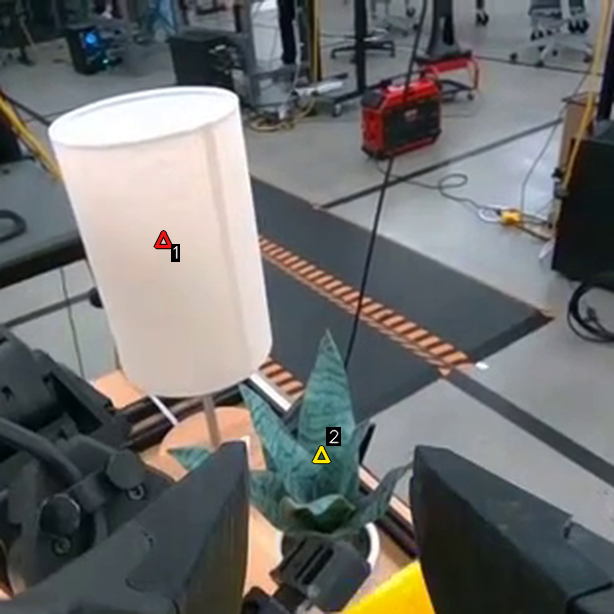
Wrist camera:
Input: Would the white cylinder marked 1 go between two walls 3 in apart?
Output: No.
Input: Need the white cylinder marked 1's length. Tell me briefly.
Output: Around 10.6 in, longest side.
